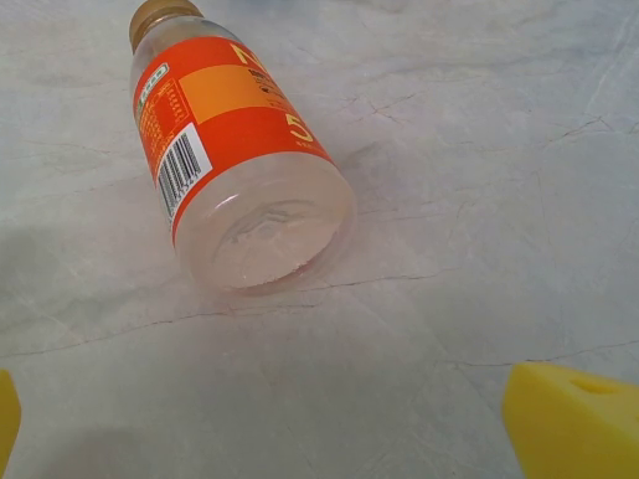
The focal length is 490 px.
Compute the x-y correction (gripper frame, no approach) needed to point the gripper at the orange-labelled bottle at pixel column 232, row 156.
0.3 inches to the left / 1.0 inches up.
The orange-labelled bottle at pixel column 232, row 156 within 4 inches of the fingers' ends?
Yes.
